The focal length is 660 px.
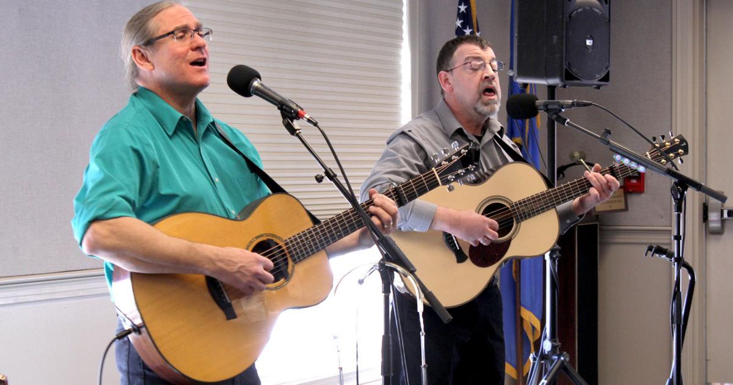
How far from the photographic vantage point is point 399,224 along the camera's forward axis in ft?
7.97

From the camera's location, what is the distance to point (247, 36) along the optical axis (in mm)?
3258

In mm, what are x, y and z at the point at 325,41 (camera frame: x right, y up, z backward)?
(-217, 805, -3553)

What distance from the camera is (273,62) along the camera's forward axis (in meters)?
3.35

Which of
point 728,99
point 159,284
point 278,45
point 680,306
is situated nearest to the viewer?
point 159,284

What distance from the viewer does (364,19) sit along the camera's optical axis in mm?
3713

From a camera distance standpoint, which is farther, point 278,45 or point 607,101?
point 607,101

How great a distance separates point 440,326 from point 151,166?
1.21m

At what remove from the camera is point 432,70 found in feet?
12.9

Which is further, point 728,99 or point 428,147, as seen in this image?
point 728,99

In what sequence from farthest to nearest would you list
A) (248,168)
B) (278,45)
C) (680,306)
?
(278,45)
(680,306)
(248,168)

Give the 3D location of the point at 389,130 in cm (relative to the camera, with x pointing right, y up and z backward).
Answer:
(13, 36, -385)

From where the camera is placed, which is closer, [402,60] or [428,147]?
[428,147]

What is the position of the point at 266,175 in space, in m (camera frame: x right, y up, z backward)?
(-0.30, 0.05, -2.00)

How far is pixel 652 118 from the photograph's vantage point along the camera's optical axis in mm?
4234

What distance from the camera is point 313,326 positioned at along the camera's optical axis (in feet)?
11.9

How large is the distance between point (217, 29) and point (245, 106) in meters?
0.38

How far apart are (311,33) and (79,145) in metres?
1.35

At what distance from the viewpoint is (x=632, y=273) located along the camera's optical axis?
4.32 metres

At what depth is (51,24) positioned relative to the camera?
264cm

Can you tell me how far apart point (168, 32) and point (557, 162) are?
338 cm

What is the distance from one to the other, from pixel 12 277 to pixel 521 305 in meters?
2.61

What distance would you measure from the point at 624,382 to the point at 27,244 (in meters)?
3.65
